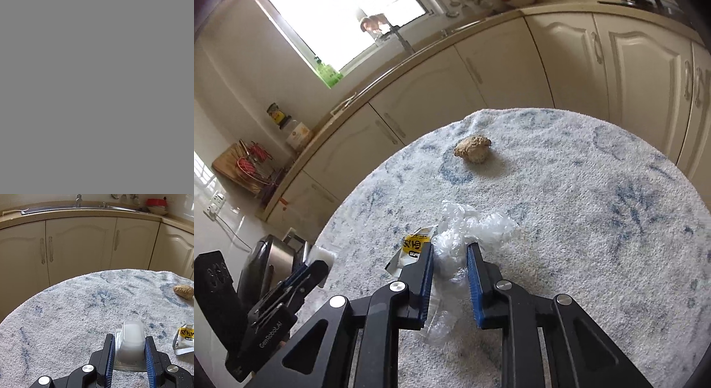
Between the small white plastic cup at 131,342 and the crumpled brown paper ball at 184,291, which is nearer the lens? I'd say the small white plastic cup.
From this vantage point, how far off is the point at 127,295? 263 mm from the camera.
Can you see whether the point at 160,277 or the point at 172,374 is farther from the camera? The more distant is the point at 160,277.
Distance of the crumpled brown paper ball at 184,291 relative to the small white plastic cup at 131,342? approx 201 mm
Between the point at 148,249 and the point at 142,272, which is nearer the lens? Should be the point at 142,272.
